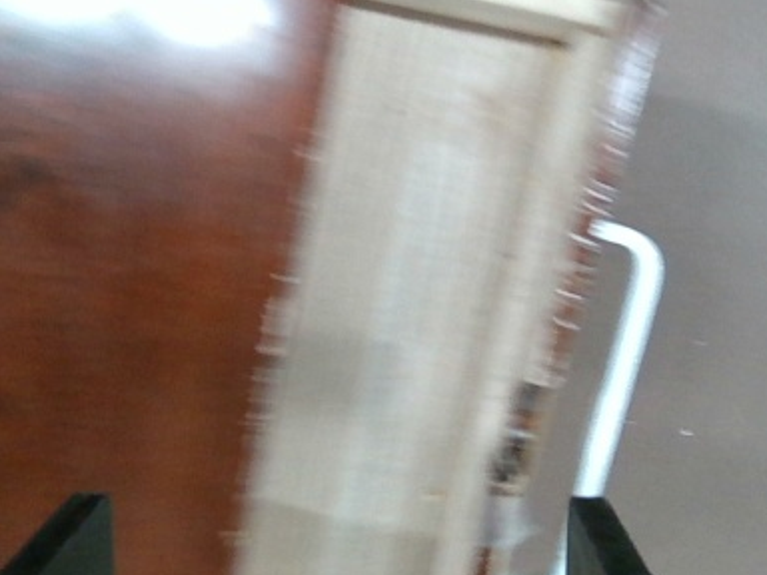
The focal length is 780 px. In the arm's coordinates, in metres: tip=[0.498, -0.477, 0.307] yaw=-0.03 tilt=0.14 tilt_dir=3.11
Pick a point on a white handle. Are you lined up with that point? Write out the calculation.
White handle: at (628, 360)
Going straight down, the gripper lands at: (425, 343)
Error right in the image ≈ 0.108 m
Error up in the image ≈ -0.036 m
Image right, in the arm's axes = (cos(yaw), sin(yaw)) = (cos(-0.03), sin(-0.03)) = (1.000, -0.030)
Image up, in the arm's axes = (-sin(yaw), cos(yaw)) = (0.030, 1.000)
Move = error right · image right + error up · image up = 0.108 · (1.000, -0.030) + (-0.036) · (0.030, 1.000) = (0.107, -0.039) m
Goal = tip + move = (0.498, -0.477) + (0.107, -0.039) = (0.605, -0.516) m
Distance to move = √(0.107² + (-0.039)²) = 0.114 m
Lined up (within 0.02 m)? 0.114 ≥ 0.02, so no
